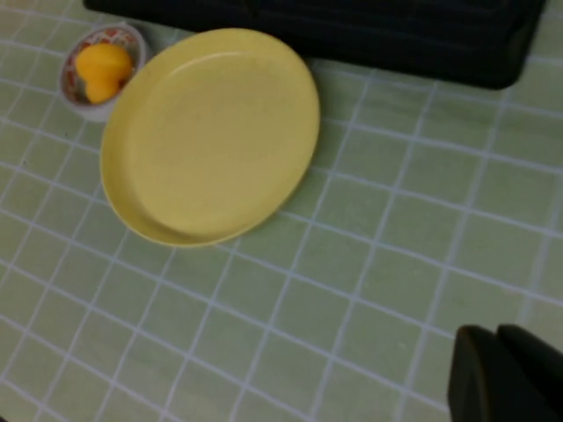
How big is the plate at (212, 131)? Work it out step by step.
True span ≈ 19.0 cm
Edges: (125, 222), (295, 53)
Span in pixels = sqrt((295 - 125)^2 + (222 - 53)^2) = 240 px
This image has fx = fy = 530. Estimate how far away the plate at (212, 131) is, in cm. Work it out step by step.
Depth = focal length * true span / span in pixels = 530 * 19.0 / 240 = 42.0 cm
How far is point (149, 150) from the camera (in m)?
0.46
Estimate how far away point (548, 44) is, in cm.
38.8
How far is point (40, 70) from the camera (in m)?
0.54
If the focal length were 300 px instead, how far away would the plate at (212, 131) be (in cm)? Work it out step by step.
Depth = focal length * true span / span in pixels = 300 * 19.0 / 240 = 23.8 cm
